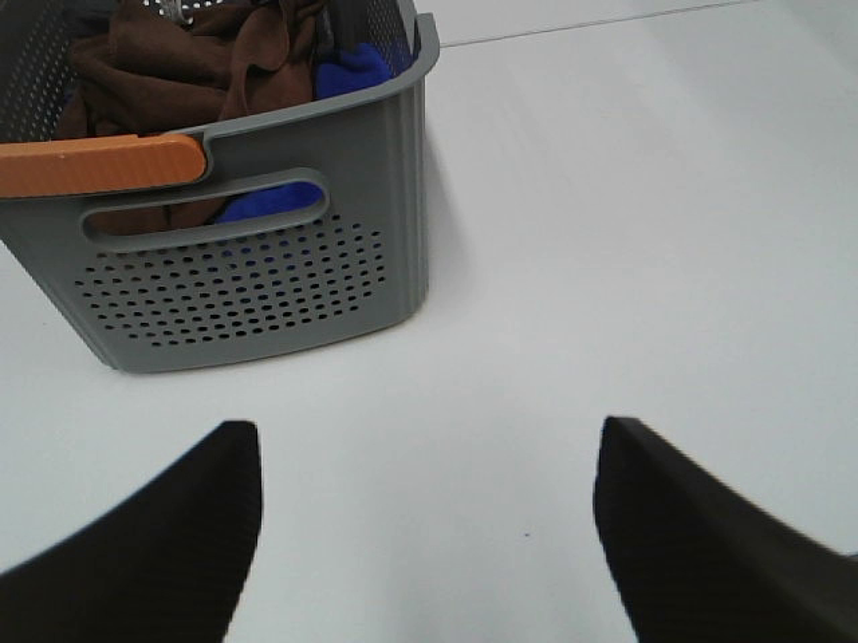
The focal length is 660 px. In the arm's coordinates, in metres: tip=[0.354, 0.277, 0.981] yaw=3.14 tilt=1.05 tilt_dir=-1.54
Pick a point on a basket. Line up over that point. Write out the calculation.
Basket: at (331, 271)
Spot straight below the gripper: below the picture
Offset right in the picture: about -0.060 m
Offset up in the picture: about 0.205 m
Picture right, in the arm's axes = (cos(yaw), sin(yaw)) = (cos(3.14), sin(3.14)) = (-1.000, 0.002)
Picture up, in the arm's axes = (-sin(yaw), cos(yaw)) = (-0.002, -1.000)
Move = offset right * picture right + offset up * picture up = -0.060 * (-1.000, 0.002) + 0.205 * (-0.002, -1.000) = (0.060, -0.205) m
Target = tip + move = (0.354, 0.277) + (0.060, -0.205) = (0.414, 0.072) m
Distance to move = sqrt(0.060^2 + (-0.205)^2) = 0.214 m
Lined up already (within 0.02 m)? 0.214 >= 0.02, so no
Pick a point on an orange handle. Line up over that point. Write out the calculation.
Orange handle: at (82, 166)
Spot straight below the gripper: below the picture
Offset right in the picture: about -0.151 m
Offset up in the picture: about 0.175 m
Picture right, in the arm's axes = (cos(yaw), sin(yaw)) = (cos(3.14), sin(3.14)) = (-1.000, 0.002)
Picture up, in the arm's axes = (-sin(yaw), cos(yaw)) = (-0.002, -1.000)
Move = offset right * picture right + offset up * picture up = -0.151 * (-1.000, 0.002) + 0.175 * (-0.002, -1.000) = (0.151, -0.175) m
Target = tip + move = (0.354, 0.277) + (0.151, -0.175) = (0.505, 0.102) m
Distance to move = sqrt(0.151^2 + (-0.175)^2) = 0.231 m
Lined up already (within 0.02 m)? 0.231 >= 0.02, so no
